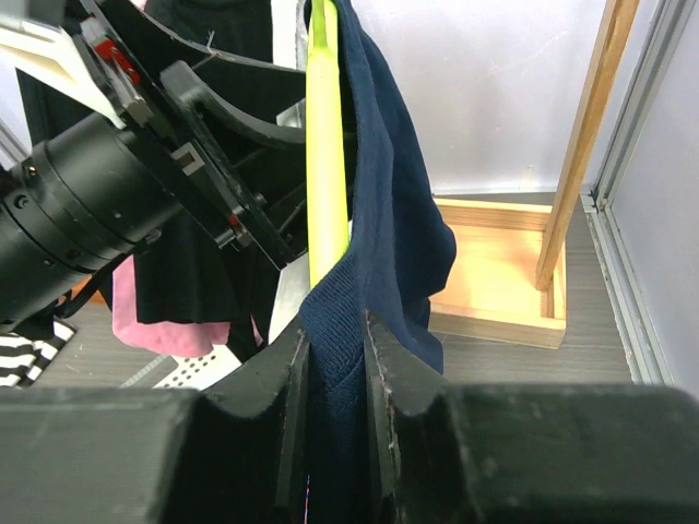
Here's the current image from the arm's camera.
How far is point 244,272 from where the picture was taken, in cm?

Maybe 39.5 cm.

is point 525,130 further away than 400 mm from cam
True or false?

true

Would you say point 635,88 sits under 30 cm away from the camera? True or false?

false

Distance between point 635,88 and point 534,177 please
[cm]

That's roughly 21.2 cm.

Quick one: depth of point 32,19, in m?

Its depth is about 0.133 m.

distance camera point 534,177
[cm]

About 81.3 cm.

